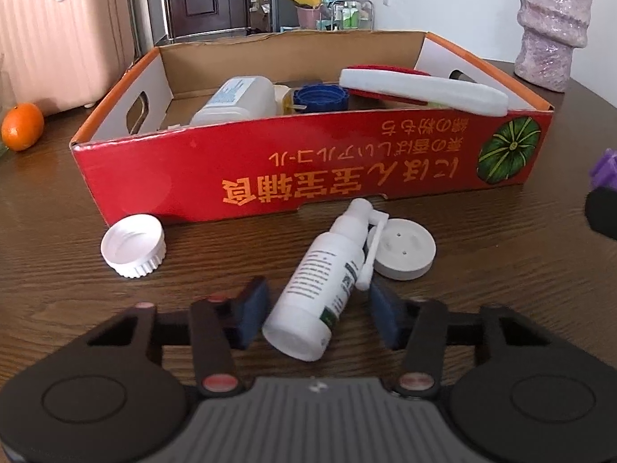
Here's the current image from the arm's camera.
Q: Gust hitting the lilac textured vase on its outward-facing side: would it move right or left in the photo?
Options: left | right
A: left
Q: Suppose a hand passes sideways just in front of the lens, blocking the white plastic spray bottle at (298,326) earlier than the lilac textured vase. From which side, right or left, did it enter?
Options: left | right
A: left
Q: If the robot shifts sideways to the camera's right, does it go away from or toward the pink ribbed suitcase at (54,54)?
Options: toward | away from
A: away from
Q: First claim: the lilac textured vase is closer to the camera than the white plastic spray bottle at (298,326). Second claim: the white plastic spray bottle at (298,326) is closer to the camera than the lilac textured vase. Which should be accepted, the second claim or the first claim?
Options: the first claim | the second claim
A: the second claim
